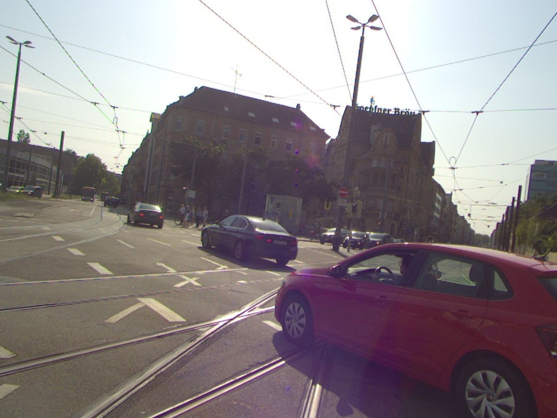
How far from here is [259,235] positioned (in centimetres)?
1429

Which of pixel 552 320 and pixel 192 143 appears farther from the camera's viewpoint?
pixel 192 143

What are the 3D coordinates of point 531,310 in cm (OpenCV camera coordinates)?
(197, 75, 345)

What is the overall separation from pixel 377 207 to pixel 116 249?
221 feet

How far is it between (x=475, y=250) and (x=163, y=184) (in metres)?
66.0

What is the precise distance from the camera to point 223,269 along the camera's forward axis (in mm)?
12313

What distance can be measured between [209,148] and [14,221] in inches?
1578

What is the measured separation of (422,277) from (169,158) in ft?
213

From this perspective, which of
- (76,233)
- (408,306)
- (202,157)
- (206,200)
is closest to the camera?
(408,306)

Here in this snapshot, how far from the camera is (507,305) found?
141 inches

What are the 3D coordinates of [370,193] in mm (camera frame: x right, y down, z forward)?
(15959, -2617, 77769)

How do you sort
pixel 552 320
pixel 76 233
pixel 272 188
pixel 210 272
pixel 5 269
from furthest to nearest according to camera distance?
pixel 272 188, pixel 76 233, pixel 210 272, pixel 5 269, pixel 552 320

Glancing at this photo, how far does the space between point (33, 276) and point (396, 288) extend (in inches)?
247

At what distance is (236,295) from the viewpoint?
27.5 ft

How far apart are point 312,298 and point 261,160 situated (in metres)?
59.4

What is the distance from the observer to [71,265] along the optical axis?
933cm

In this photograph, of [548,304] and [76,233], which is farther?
[76,233]

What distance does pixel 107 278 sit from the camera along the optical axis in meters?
8.46

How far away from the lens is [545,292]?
3.34 meters

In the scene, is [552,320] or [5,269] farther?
[5,269]

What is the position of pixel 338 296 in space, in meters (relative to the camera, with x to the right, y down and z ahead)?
(0.67, 0.94, 5.01)

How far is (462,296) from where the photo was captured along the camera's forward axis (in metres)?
3.87

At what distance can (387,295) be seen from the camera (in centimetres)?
450
